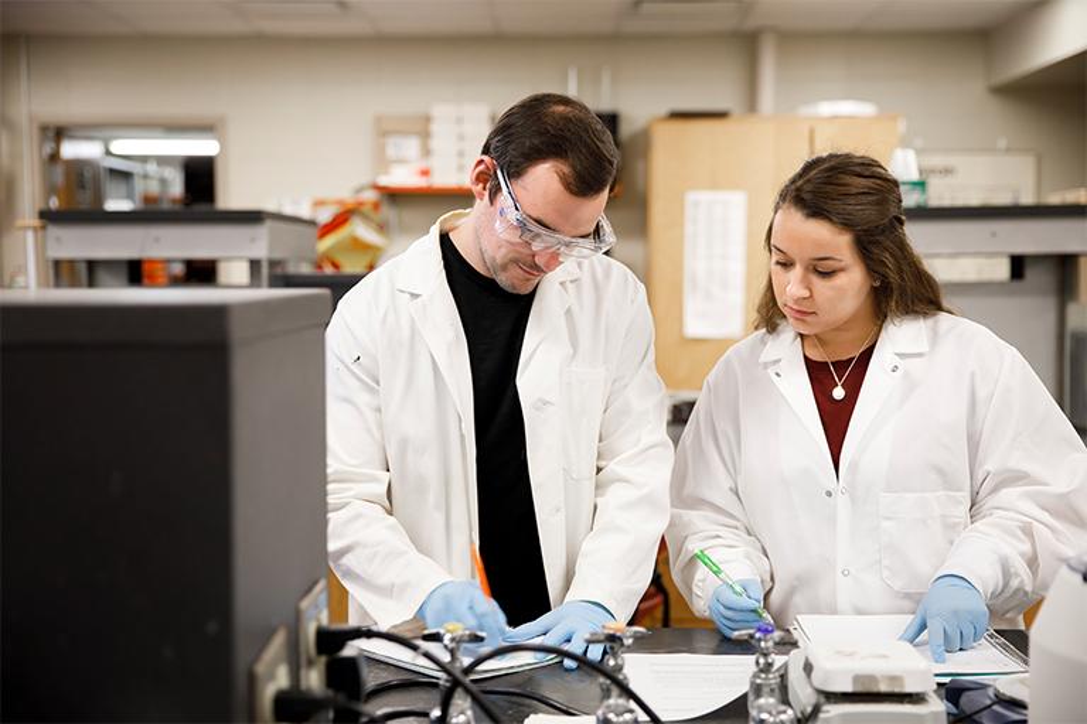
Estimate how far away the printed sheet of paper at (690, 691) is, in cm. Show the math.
Opposite edges: (624, 669), (755, 669)
Real span ≈ 15.9 cm
Span in pixels = 755 - 624 = 131 px
Focal length ≈ 1030 px
Depth = focal length · real span / span in pixels = 1030 · 15.9 / 131 = 125.0 cm
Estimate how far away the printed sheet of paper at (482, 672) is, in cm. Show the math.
Opposite edges: (350, 643), (556, 663)
Real span ≈ 25.7 cm
Span in pixels = √((556 - 350)² + (663 - 643)²) = 207 px
Depth = focal length · real span / span in pixels = 1030 · 25.7 / 207 = 127.9 cm
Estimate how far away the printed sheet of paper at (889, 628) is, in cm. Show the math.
Opposite edges: (792, 624), (1028, 666)
Real span ≈ 30.6 cm
Span in pixels = √((1028 - 792)² + (666 - 624)²) = 240 px
Depth = focal length · real span / span in pixels = 1030 · 30.6 / 240 = 131.3 cm
